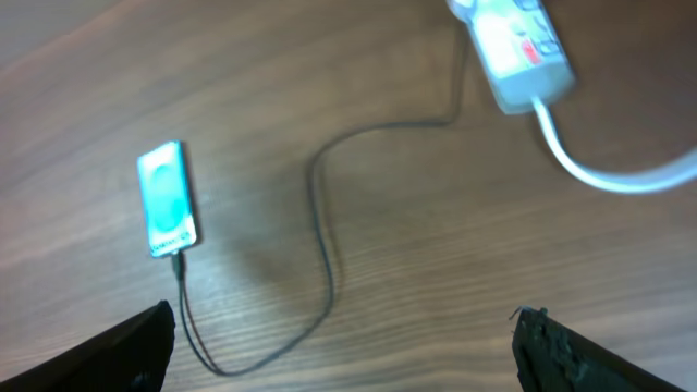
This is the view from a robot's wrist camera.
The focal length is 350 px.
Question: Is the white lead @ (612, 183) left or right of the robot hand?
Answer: Right, no doubt.

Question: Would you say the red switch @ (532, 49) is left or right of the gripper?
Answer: Right, judging by the image.

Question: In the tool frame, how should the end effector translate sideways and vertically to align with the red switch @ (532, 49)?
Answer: It's 17.8cm to the right and 5.9cm up.

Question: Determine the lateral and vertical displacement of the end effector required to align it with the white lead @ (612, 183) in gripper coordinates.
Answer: Move 24.0cm to the right and 5.0cm down.

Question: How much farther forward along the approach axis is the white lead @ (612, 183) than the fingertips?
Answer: Estimated 22.2cm.

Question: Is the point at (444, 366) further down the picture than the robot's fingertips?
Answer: Yes.

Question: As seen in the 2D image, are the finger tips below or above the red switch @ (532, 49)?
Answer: The finger tips appear below the red switch @ (532, 49) in the 2D image.

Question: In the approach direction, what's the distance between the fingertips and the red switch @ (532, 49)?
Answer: 29.5cm more.

